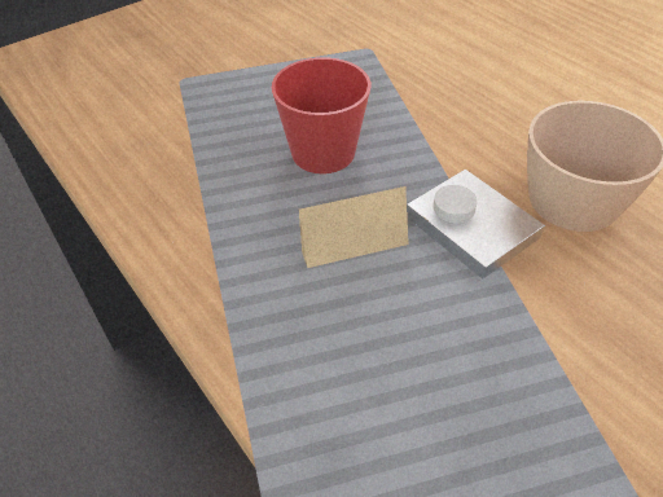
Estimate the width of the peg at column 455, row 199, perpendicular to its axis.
1.4 inches
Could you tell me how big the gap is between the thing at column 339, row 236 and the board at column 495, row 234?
0.6 inches
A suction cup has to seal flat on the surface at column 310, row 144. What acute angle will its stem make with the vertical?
80 deg
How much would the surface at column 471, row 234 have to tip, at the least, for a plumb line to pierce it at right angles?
0 deg
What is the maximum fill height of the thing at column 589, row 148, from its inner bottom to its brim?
2.6 inches
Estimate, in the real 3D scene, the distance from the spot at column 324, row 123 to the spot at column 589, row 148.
9.8 inches
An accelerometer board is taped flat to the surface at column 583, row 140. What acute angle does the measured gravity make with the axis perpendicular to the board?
77 deg
